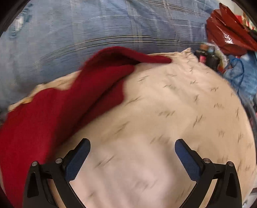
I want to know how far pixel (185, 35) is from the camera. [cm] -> 26.2 cm
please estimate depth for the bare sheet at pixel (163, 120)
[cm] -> 14.4 cm
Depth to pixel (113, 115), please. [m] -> 0.156 m
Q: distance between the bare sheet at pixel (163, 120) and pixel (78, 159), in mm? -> 123 mm
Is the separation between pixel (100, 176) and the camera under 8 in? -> yes
